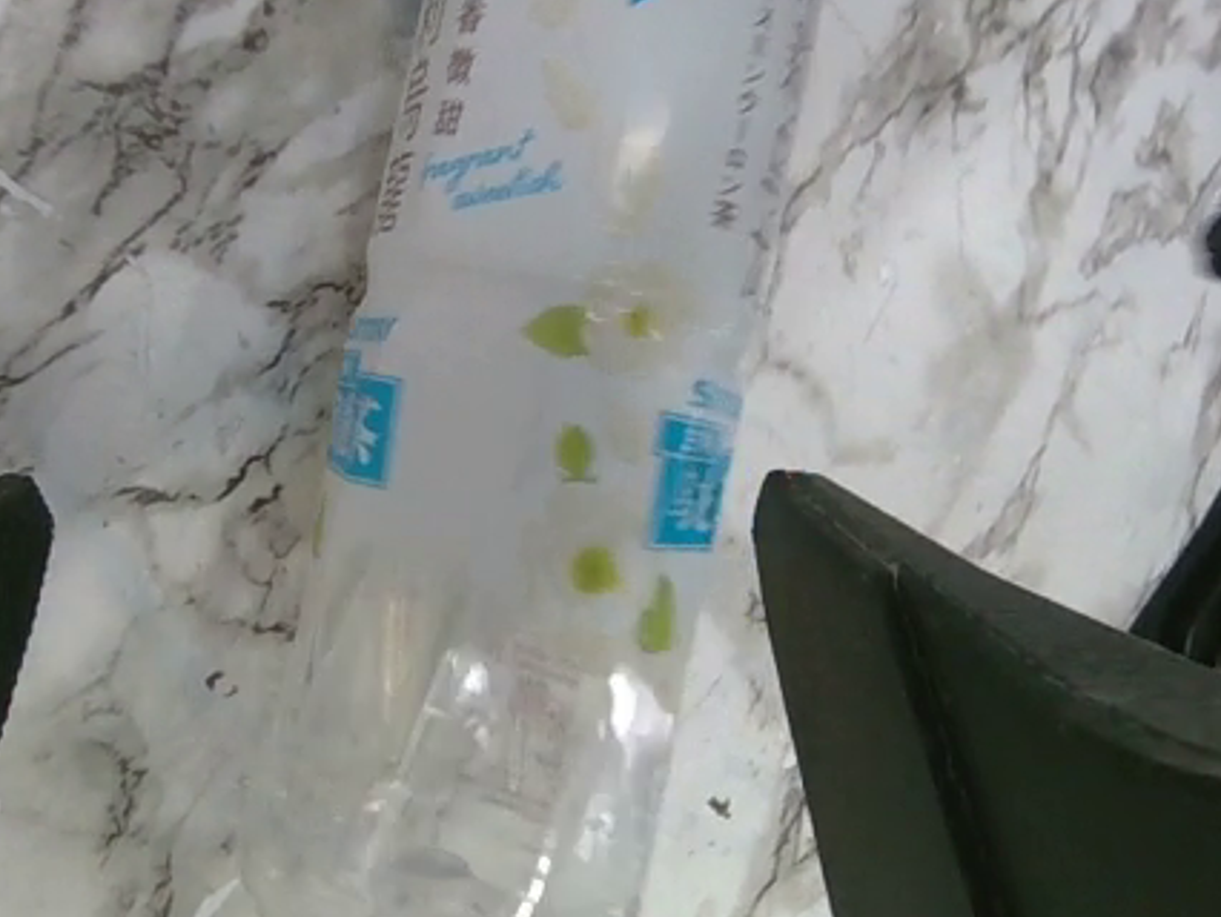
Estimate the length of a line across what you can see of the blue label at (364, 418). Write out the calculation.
Actual size ~ 1.6 cm
Edges: (356, 481), (370, 376)
Apparent size = sqrt((370 - 356)**2 + (481 - 376)**2) = 106 px
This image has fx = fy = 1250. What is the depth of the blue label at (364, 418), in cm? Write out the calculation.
Distance = focal length * actual size / apparent size = 1250 * 1.6 / 106 = 18.9 cm
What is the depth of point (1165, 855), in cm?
6.7
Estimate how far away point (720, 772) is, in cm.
28.5
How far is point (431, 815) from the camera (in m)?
0.173
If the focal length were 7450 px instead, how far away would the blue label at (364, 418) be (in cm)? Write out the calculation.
Distance = focal length * actual size / apparent size = 7450 * 1.6 / 106 = 112.5 cm
